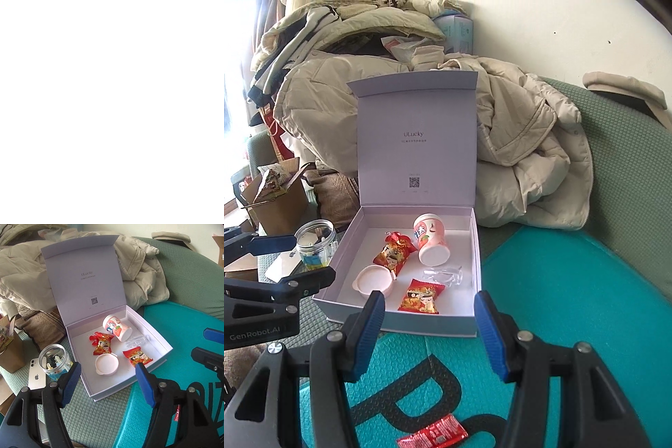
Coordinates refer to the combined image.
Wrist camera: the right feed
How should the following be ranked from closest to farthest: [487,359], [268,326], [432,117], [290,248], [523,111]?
[268,326], [290,248], [487,359], [432,117], [523,111]

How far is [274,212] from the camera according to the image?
0.354m

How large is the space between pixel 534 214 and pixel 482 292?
357 millimetres

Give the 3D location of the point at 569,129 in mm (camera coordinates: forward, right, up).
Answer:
(394, 283, 220)

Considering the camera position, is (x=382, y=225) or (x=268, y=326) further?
(x=382, y=225)

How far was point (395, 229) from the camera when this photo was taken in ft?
1.382

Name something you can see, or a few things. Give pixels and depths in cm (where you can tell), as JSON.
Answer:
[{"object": "open white gift box", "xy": [396, 322], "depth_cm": 23.8}, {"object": "pink lid", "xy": [373, 281], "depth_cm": 29.8}, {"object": "open glass jar", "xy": [316, 243]}, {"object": "beige jacket", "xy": [527, 152], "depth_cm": 40.6}, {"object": "teal mat", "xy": [586, 310], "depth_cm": 28.0}, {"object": "small red sachet", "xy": [433, 436]}]

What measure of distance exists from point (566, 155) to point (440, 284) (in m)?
0.364

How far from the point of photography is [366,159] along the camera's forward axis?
368 mm

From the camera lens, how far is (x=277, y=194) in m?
0.331

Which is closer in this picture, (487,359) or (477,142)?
(487,359)

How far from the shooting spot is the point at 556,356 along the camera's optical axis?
66 millimetres

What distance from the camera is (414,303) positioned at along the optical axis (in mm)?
266

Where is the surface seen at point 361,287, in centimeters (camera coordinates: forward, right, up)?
(28.7, -13.0, -9.5)

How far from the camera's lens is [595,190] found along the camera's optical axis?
1.371 ft

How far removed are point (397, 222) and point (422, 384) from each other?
300 mm

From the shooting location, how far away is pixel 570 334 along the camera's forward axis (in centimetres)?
25.0

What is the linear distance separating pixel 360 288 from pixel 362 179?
209 millimetres
